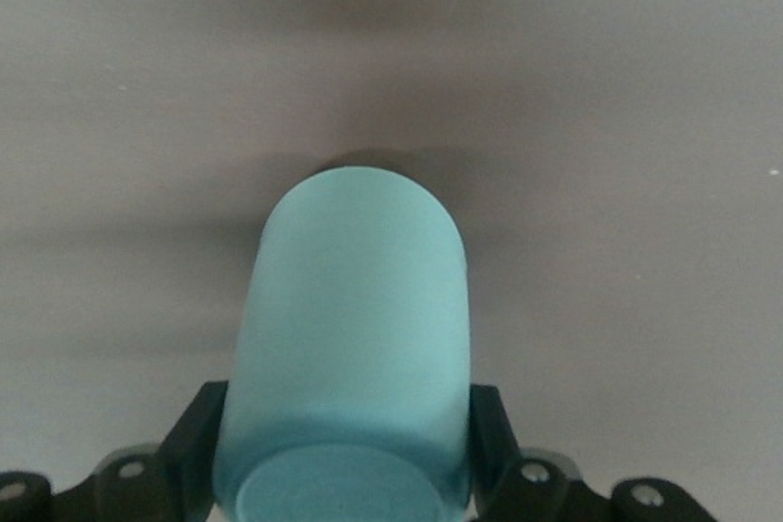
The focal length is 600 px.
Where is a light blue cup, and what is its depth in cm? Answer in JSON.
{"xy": [340, 467], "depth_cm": 11.9}
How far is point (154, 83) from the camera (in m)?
0.19
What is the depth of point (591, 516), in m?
0.11
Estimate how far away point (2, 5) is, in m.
0.18
